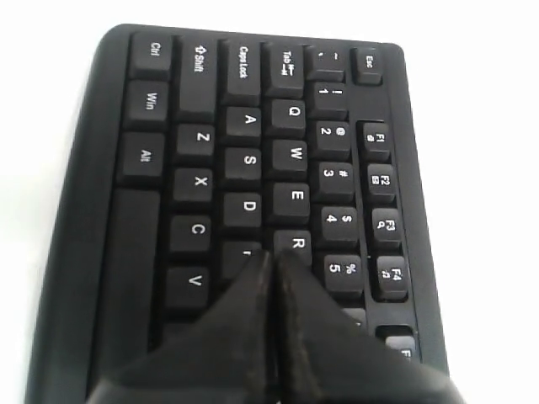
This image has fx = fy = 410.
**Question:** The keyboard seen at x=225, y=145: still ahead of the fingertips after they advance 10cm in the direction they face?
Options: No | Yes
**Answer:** No

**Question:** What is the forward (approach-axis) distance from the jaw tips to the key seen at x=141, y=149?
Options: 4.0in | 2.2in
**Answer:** 2.2in

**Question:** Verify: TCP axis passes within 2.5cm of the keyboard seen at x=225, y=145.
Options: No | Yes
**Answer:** No

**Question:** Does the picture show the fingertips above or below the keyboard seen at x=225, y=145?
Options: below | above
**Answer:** below

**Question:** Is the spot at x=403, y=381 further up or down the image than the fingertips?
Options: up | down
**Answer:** down

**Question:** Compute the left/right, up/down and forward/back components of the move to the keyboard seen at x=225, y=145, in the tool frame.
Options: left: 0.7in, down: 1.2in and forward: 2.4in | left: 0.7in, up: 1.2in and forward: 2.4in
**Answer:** left: 0.7in, up: 1.2in and forward: 2.4in

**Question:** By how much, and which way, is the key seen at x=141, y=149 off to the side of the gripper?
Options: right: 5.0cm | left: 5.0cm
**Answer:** left: 5.0cm

